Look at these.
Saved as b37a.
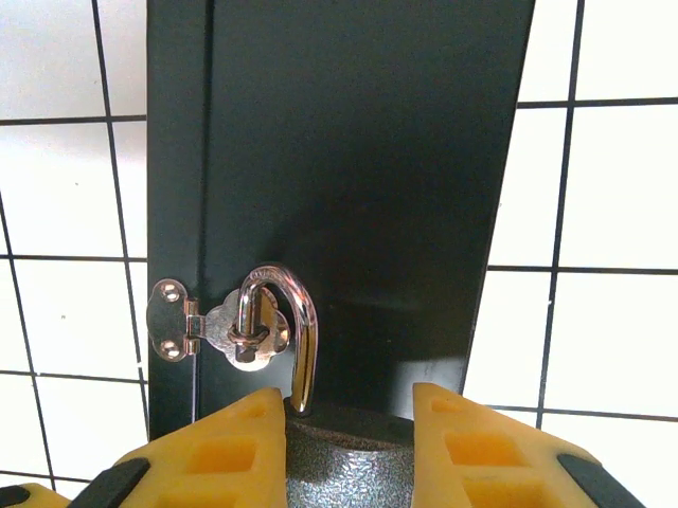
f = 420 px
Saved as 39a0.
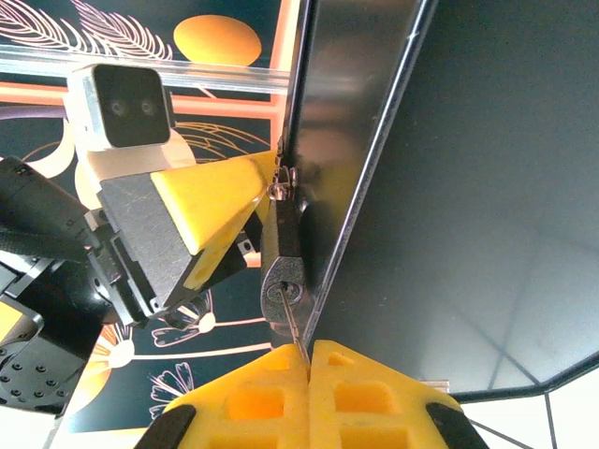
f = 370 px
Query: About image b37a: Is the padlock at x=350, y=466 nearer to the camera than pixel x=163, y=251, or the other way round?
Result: padlock at x=350, y=466
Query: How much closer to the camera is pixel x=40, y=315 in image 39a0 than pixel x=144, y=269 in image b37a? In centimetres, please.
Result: 7.8
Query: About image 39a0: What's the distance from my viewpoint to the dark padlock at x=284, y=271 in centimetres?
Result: 11.7
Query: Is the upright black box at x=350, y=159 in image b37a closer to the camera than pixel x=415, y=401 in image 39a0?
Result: nope
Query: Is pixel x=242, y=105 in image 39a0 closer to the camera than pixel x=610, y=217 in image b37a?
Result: nope
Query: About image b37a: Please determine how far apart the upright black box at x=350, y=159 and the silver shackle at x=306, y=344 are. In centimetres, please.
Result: 4.3
